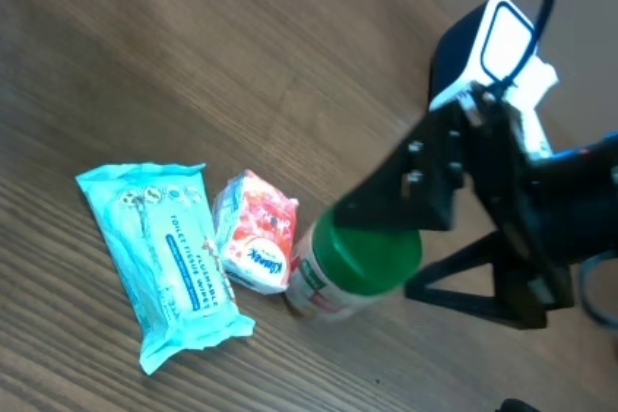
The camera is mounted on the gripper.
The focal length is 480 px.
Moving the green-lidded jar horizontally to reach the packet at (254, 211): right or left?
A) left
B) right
A) left
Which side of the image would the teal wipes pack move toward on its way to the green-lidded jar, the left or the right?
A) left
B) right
B) right
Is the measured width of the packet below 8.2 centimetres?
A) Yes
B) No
A) Yes
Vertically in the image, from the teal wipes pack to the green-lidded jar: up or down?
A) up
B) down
B) down
